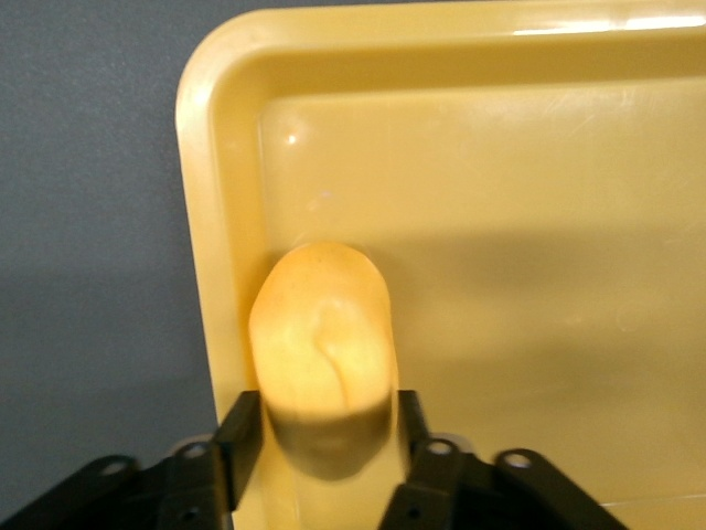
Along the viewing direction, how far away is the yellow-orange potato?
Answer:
approx. 14.7 cm
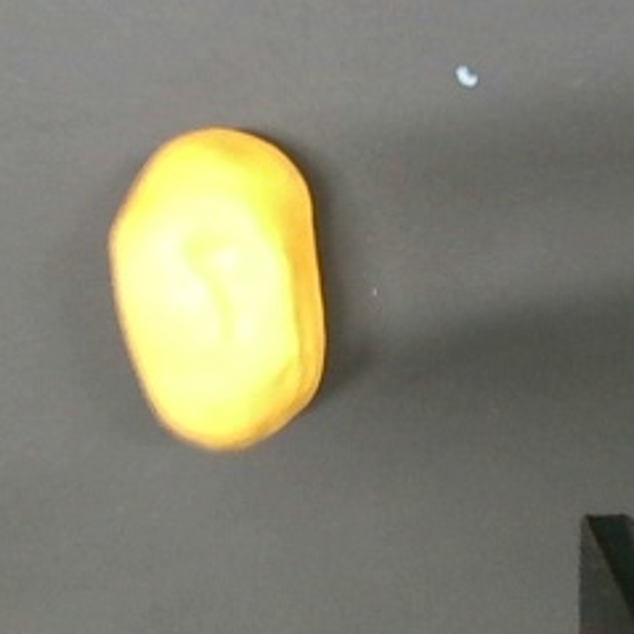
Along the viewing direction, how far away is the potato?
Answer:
approx. 27.5 cm
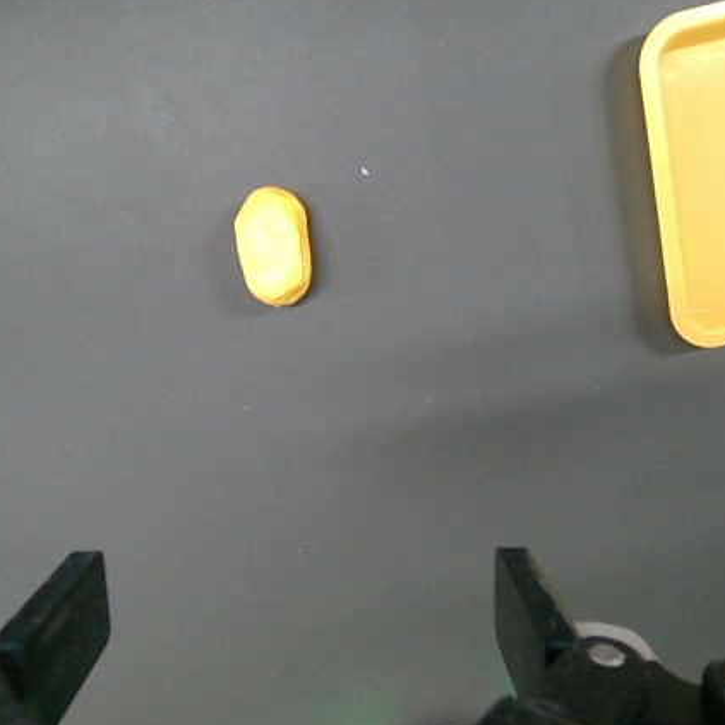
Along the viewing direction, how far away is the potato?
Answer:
approx. 50.4 cm
